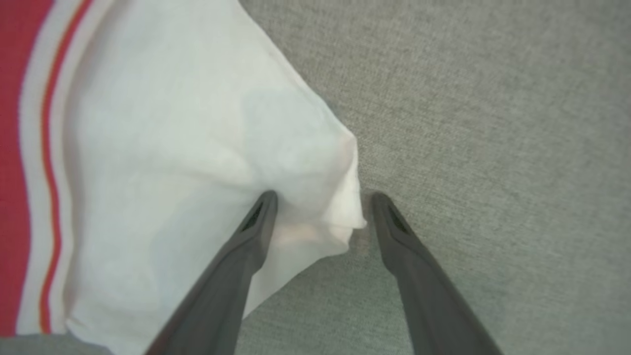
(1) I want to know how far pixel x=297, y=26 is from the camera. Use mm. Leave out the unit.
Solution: 97
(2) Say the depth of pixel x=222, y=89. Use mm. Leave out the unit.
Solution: 97
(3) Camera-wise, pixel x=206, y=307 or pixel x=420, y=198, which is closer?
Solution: pixel x=206, y=307
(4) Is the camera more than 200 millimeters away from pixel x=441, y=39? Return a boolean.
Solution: False
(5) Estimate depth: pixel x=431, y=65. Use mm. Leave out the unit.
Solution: 98
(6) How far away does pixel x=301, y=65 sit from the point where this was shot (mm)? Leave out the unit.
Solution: 101
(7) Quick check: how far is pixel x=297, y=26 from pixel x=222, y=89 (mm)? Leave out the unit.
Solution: 40
